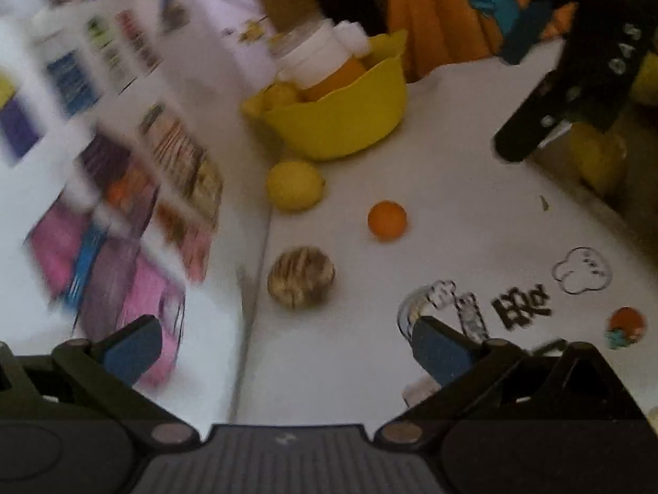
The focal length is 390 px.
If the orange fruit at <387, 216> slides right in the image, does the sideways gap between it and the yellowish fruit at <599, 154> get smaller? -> Yes.
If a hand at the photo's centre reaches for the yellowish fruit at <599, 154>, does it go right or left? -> Right.
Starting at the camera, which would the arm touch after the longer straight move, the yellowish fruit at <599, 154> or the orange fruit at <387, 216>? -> The orange fruit.
